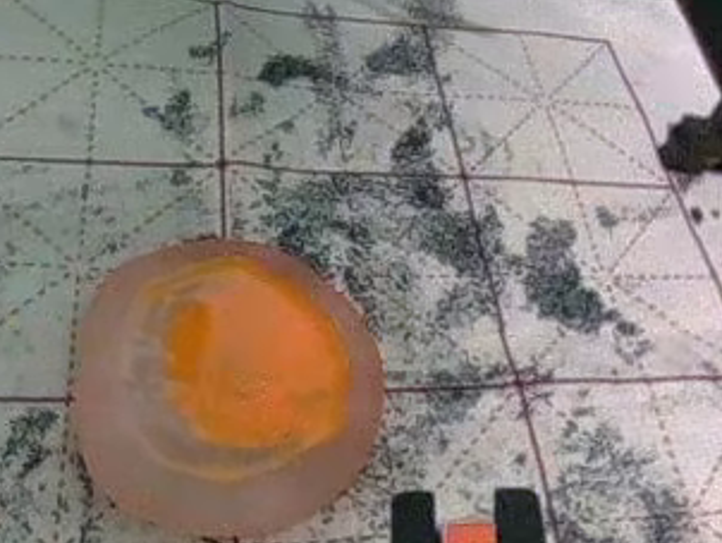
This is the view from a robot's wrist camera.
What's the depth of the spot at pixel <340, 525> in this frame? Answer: approximately 0.289 m
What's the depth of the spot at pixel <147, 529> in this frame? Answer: approximately 0.278 m
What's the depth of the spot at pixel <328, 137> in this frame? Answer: approximately 0.388 m
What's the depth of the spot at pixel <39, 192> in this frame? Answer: approximately 0.344 m
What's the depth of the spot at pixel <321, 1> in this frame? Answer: approximately 0.442 m
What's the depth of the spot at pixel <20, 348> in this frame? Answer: approximately 0.306 m
